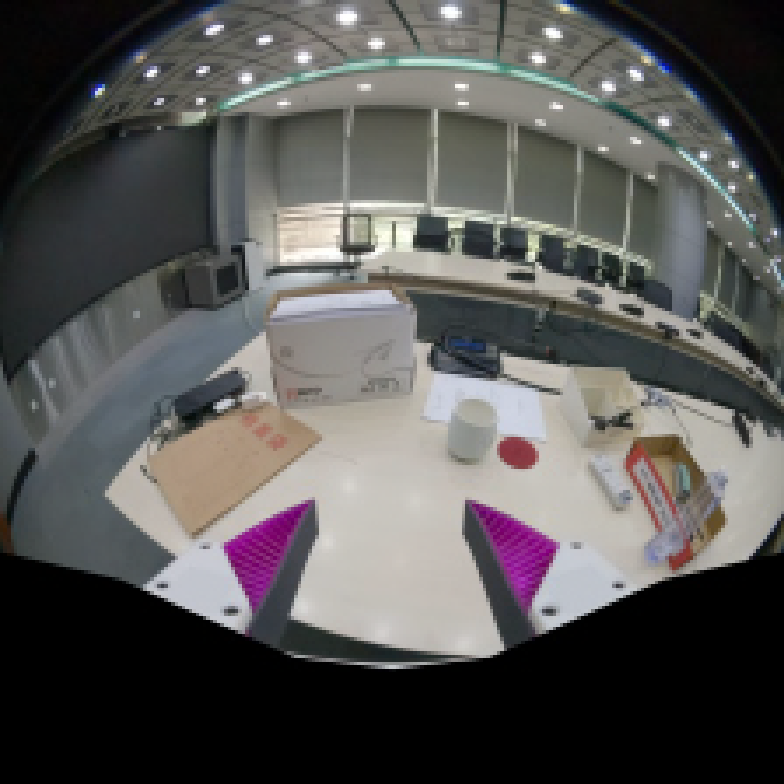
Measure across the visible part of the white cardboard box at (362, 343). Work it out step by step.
True span ~ 29.5 cm
Opposite edges: (272, 350), (411, 340)
Span in pixels = sqrt((411 - 272)**2 + (350 - 340)**2) = 139 px
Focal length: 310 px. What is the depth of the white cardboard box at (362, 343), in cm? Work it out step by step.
Distance from the camera = focal length * true span / span in pixels = 310 * 29.5 / 139 = 65.8 cm
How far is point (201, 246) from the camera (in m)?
3.26
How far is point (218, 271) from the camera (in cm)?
319.4
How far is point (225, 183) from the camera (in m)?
3.09
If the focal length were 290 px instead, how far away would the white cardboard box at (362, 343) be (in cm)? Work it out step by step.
Distance from the camera = focal length * true span / span in pixels = 290 * 29.5 / 139 = 61.5 cm
